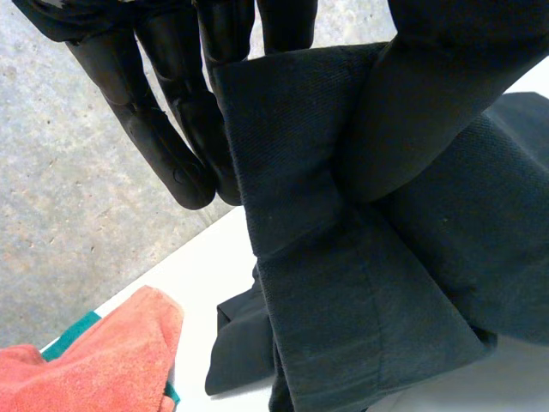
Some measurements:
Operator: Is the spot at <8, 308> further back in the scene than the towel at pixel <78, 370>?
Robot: yes
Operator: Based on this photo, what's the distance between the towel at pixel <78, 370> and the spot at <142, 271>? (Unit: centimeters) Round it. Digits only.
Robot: 35
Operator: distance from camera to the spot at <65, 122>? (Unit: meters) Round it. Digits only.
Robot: 0.57
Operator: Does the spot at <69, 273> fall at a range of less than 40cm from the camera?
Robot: no
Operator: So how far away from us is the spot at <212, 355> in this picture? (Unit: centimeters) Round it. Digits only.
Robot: 34
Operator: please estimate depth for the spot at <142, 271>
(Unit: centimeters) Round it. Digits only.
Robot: 67
